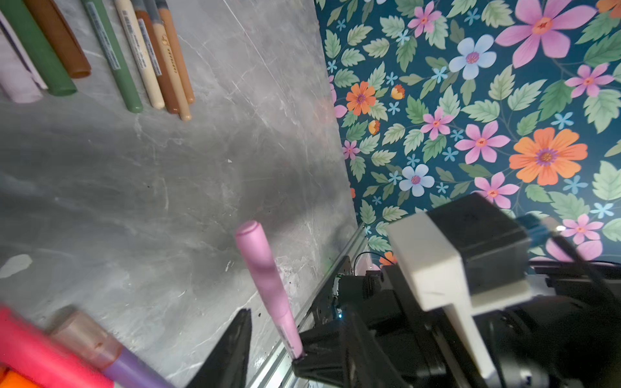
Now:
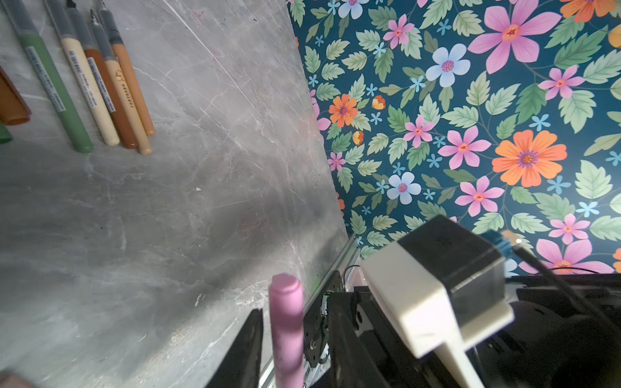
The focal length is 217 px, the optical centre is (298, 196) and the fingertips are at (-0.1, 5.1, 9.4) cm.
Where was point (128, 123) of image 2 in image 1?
[172, 88]
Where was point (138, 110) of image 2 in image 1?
[180, 76]
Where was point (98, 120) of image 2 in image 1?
[147, 82]
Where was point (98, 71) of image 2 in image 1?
[147, 33]
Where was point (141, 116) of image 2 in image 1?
[183, 83]
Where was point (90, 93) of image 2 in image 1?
[140, 55]
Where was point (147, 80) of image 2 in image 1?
[187, 48]
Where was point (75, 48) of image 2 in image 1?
[127, 8]
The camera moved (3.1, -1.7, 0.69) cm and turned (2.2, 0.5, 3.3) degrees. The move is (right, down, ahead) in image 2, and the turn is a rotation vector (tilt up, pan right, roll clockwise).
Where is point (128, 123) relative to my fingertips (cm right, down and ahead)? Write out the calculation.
Match in image 1: (172, 88)
Lens distortion: small
With the camera's turn undone = (172, 88) rotated by (-2.2, -0.5, -3.3) degrees = (166, 105)
Shift in x = 166 - 128 = 38 px
Pixels from centre = 166 - 298 = -132 px
Depth = (focal length * move right - pixels from centre * move ahead) / shift = (217 * 3.1 - (-132) * 0.69) / 38 = (672.7 - (-91.08)) / 38 = 763.78 / 38 = 20.1 cm
Right of the camera ≈ -15.7 cm
Down from the camera ≈ -6.4 cm
From the fingertips = (right, down, depth) - fingertips = (-15.7, -6.4, 20.1) - (-0.1, 5.1, 9.4) = (-15.6, -11.5, 10.7) cm
If I closed now, would that point be between the fingertips? no
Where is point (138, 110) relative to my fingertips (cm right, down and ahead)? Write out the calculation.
Match in image 1: (180, 76)
Lens distortion: small
With the camera's turn undone = (180, 76) rotated by (-2.2, -0.5, -3.3) degrees = (173, 93)
Shift in x = 173 - 138 = 35 px
Pixels from centre = 173 - 298 = -125 px
Depth = (focal length * move right - pixels from centre * move ahead) / shift = (217 * 3.1 - (-125) * 0.69) / 35 = (672.7 - (-86.25)) / 35 = 758.95 / 35 = 21.7 cm
Right of the camera ≈ -15.9 cm
Down from the camera ≈ -8.1 cm
From the fingertips = (right, down, depth) - fingertips = (-15.9, -8.1, 21.7) - (-0.1, 5.1, 9.4) = (-15.8, -13.2, 12.3) cm
If I closed now, would that point be between the fingertips? no
